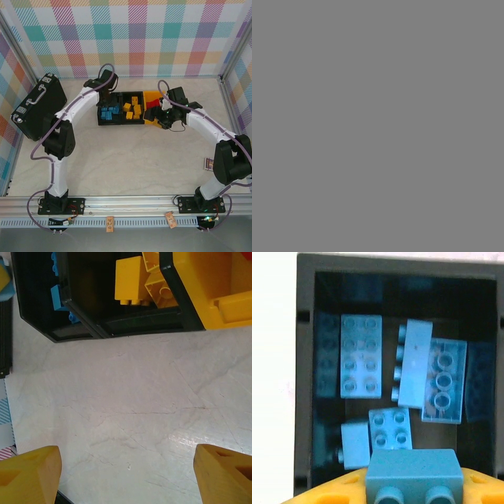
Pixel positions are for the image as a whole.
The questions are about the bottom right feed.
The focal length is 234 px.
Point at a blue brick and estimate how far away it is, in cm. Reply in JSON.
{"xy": [413, 477], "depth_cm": 7.1}
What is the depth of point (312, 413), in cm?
12.6
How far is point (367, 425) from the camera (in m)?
0.170
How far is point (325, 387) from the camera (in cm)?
14.6
